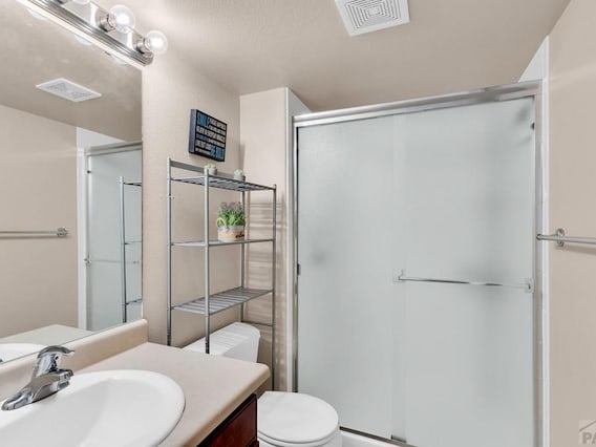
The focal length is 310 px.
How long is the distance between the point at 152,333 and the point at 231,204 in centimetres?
74

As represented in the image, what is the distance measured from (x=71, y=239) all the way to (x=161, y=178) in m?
0.52

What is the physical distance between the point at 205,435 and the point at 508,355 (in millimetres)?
1540

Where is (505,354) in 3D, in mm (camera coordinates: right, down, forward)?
(1026, 649, 1611)

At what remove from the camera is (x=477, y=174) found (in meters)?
1.65

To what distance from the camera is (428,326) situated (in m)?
1.73

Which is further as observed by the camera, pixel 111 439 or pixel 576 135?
pixel 576 135

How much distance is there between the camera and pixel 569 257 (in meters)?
1.31

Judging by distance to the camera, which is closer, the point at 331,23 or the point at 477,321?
the point at 331,23

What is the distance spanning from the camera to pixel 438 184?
67.6 inches

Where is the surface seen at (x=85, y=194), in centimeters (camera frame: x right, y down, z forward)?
(-75, -10, 108)

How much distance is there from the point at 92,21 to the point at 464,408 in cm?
241

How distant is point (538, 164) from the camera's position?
5.09 feet

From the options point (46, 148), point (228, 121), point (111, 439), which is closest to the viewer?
point (111, 439)

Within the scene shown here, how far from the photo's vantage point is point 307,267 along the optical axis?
2004mm

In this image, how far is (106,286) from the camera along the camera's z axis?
3.90 feet

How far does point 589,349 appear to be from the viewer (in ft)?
3.78

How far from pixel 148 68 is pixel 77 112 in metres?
0.47

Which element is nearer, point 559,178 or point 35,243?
point 35,243

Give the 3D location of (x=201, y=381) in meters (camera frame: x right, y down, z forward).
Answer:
(-0.29, 0.48, 0.94)

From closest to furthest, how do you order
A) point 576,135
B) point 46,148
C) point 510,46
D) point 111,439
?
1. point 111,439
2. point 46,148
3. point 576,135
4. point 510,46

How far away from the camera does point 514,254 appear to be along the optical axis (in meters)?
1.60

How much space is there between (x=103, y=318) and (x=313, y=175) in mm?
1346
